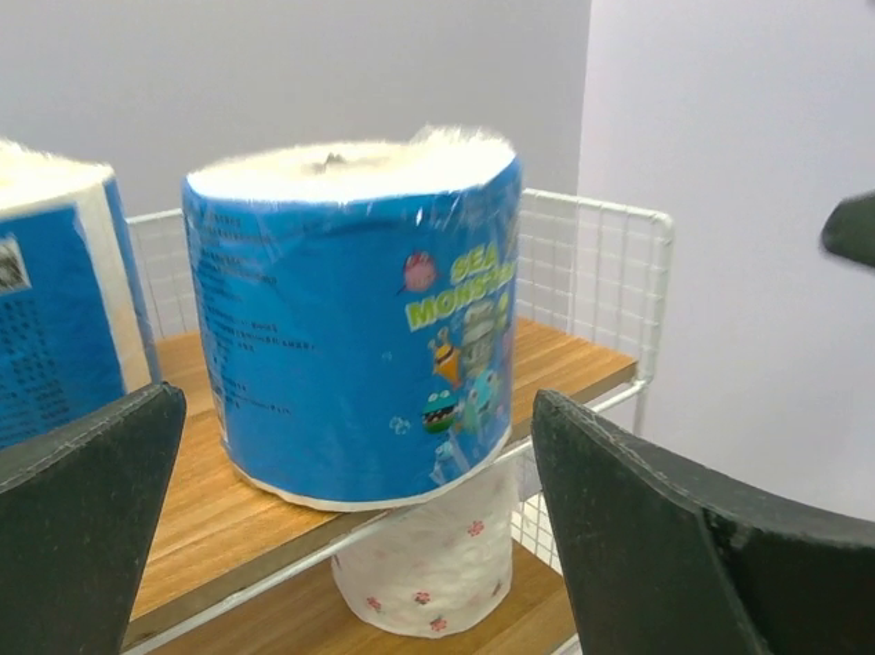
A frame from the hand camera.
How far does the blue paper towel roll seen at (351,235) sit from the gripper fingertips? Use inches. Tell me briefly.

I estimate 1.7 inches.

